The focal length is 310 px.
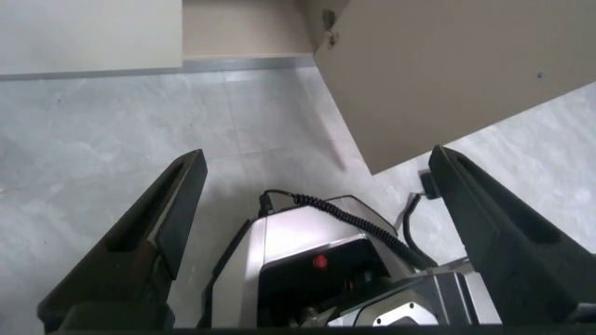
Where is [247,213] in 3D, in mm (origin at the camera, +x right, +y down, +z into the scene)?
(-140, 117, 857)

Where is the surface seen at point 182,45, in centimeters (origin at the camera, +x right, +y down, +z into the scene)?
(-28.6, -31.9, 75.8)

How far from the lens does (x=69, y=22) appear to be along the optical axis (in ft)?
1.797

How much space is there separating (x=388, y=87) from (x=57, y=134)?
2.629 feet

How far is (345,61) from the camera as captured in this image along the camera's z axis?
0.812 m

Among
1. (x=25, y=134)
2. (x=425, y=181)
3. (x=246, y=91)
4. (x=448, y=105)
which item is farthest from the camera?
(x=425, y=181)

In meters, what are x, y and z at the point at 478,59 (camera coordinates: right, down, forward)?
(0.312, -0.194, 0.516)

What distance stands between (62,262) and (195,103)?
504 millimetres

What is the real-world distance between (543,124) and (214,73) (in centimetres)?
152.2

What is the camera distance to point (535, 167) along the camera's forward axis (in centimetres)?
133.5

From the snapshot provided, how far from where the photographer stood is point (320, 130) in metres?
1.004

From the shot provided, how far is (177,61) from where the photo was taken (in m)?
0.748

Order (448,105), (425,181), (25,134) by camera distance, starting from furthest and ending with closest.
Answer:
(425,181), (25,134), (448,105)

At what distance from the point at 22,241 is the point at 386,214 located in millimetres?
970

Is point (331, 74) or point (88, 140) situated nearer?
point (88, 140)

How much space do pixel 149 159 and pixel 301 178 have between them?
0.431 metres

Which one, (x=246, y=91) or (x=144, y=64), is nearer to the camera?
(x=144, y=64)

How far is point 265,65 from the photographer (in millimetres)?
964

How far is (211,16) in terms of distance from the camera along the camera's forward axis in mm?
803

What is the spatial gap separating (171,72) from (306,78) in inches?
16.66

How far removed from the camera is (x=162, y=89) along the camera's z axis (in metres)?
0.838

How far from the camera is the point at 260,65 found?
3.119ft

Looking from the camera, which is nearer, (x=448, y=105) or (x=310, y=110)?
(x=448, y=105)
